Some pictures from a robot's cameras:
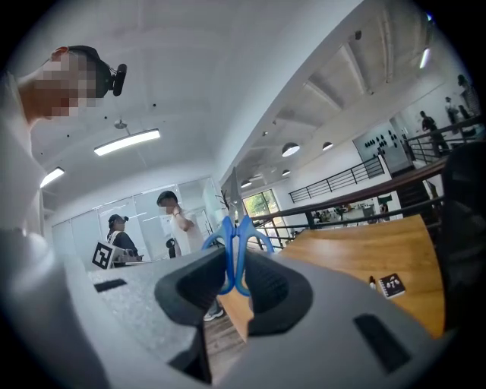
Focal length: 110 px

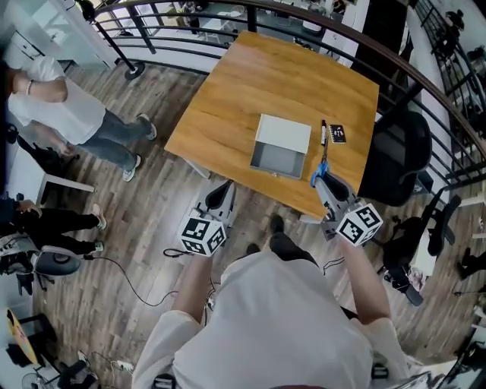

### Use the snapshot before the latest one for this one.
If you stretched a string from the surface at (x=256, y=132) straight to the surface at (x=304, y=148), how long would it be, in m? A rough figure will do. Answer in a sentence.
From the surface at (x=256, y=132) to the surface at (x=304, y=148) it is 5.9 m.

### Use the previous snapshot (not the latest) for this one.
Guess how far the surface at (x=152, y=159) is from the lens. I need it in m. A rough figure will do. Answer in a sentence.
From the look of it, the surface at (x=152, y=159) is 2.4 m from the camera.

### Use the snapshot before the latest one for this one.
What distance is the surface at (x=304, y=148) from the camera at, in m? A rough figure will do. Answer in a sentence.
The photo places the surface at (x=304, y=148) at a depth of 5.9 m.

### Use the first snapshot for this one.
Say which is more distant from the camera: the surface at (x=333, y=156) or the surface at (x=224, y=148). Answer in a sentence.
Of the surface at (x=333, y=156) and the surface at (x=224, y=148), the one with the larger depth is the surface at (x=333, y=156).

